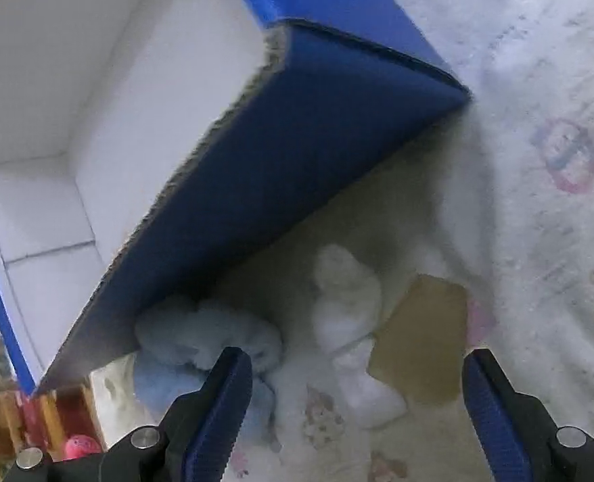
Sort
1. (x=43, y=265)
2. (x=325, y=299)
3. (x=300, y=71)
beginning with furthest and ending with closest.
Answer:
(x=43, y=265), (x=325, y=299), (x=300, y=71)

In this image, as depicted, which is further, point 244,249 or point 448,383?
point 244,249

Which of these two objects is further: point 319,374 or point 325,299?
point 319,374

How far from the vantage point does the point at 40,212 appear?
337mm

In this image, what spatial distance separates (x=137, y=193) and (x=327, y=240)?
0.176 meters

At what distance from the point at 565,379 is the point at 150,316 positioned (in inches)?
6.80

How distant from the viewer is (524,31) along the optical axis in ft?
0.396

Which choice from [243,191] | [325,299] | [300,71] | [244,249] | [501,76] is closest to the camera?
[300,71]

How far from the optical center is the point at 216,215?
0.367 feet

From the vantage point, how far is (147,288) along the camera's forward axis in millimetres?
144

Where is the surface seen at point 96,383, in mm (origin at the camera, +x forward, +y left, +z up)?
(420, 235, -159)

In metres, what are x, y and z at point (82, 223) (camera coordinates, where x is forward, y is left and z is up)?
(0.364, 0.208, 0.018)

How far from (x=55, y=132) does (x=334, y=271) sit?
34.0 centimetres

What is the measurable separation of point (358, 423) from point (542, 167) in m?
0.129

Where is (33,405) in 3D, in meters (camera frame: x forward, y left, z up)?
(1.601, 1.304, -0.765)

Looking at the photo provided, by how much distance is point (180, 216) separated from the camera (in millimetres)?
96

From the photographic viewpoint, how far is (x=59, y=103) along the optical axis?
31.5 cm

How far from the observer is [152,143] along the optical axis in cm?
27.5

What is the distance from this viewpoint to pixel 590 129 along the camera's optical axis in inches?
4.13

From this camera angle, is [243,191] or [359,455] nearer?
[243,191]

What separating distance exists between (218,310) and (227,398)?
91mm

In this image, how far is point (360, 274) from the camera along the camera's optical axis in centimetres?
15.0

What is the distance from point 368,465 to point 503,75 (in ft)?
0.564
